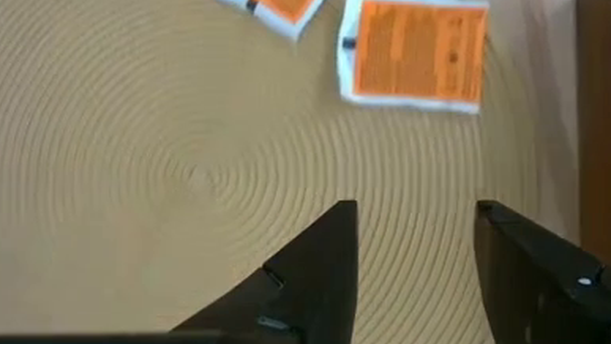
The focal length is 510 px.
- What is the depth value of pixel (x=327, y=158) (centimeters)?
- That's 28.8cm.
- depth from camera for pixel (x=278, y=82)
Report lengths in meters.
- The depth is 0.295m.
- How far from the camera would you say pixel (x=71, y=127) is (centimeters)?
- 31.5cm.
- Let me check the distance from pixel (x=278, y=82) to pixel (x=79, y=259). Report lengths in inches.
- Approximately 5.9in.
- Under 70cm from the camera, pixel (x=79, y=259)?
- yes
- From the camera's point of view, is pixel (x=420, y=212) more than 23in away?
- no
